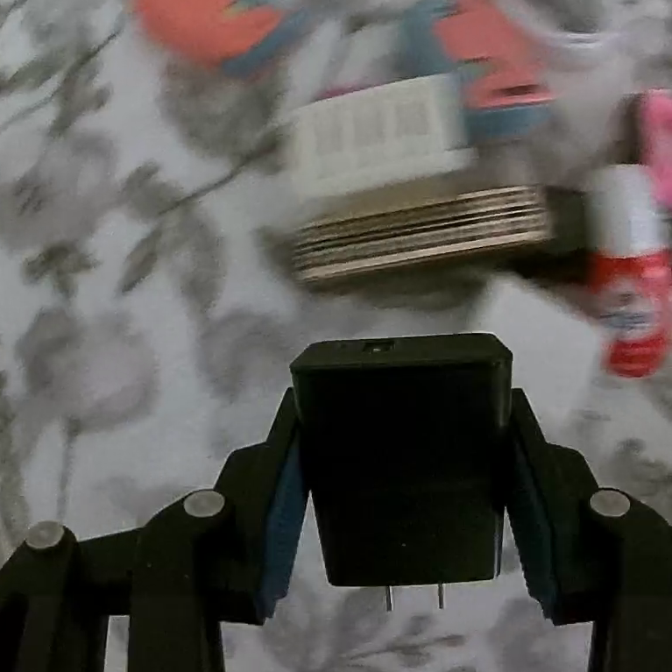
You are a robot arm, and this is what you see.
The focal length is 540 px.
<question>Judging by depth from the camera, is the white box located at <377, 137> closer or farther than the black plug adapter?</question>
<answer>farther</answer>
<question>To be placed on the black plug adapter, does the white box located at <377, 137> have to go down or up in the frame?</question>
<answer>down</answer>
